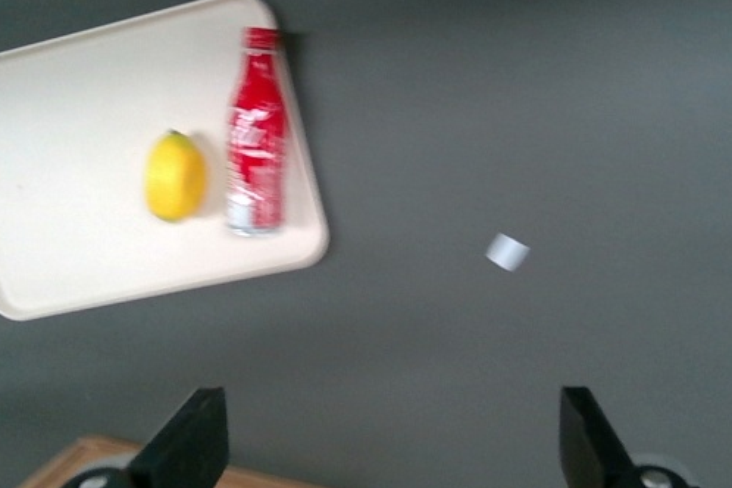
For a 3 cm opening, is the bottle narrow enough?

no

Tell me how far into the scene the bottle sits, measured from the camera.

approx. 51 cm

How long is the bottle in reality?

approx. 19 cm

